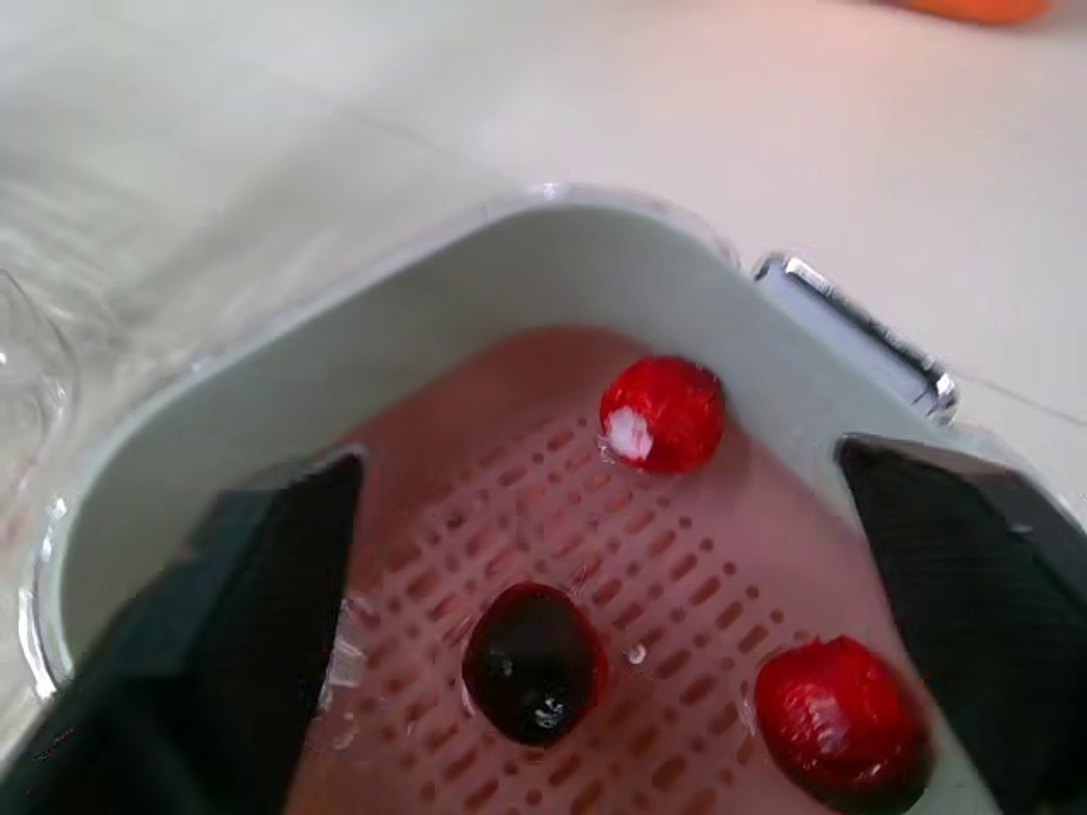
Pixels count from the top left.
**How wide is the red cherry @ (663, 411) from the gripper's point of view? Spell it out.**
Three centimetres.

**please estimate depth for the red cherry @ (663, 411)
Spell it out.**
Sixteen centimetres.

